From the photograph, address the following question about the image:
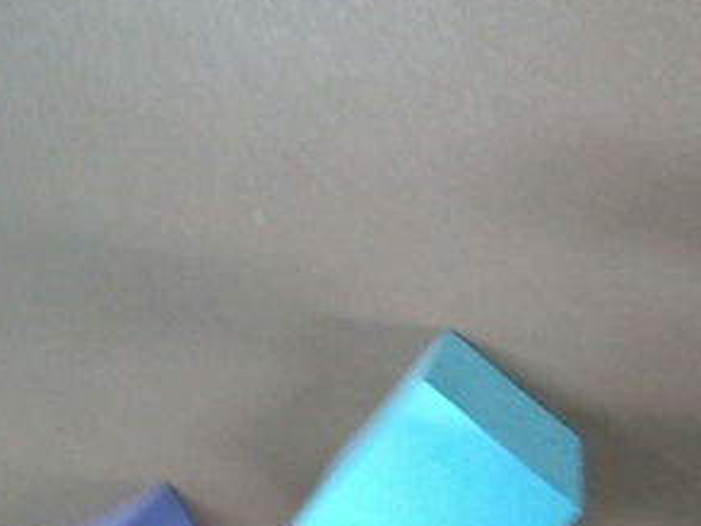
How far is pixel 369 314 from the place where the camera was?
0.322 metres

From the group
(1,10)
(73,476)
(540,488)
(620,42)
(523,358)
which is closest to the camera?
(540,488)

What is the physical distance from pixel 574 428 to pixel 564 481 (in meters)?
0.046

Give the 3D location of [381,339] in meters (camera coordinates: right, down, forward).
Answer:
(0.011, 0.026, 0.323)

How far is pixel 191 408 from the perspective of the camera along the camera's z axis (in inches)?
13.52

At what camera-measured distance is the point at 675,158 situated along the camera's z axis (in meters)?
0.289

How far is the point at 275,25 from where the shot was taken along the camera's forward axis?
313 mm

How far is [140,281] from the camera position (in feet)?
1.114

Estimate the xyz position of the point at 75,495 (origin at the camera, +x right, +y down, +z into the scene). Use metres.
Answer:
(-0.098, 0.085, 0.360)

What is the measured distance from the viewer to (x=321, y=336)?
0.328 m

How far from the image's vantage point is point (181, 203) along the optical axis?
1.086 ft

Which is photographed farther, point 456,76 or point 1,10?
point 1,10

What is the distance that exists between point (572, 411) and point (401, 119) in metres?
0.114

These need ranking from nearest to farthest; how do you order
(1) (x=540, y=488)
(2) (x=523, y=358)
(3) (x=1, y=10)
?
(1) (x=540, y=488)
(2) (x=523, y=358)
(3) (x=1, y=10)

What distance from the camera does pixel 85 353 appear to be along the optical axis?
349mm

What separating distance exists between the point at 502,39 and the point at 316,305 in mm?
108

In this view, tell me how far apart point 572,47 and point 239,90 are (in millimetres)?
110

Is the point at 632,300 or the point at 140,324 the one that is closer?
the point at 632,300

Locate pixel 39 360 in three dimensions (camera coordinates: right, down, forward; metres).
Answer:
(-0.108, 0.035, 0.353)

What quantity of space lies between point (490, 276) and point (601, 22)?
8.9cm

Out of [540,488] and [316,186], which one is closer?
[540,488]

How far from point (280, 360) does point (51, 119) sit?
11.1 centimetres

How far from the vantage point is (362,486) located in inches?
10.64
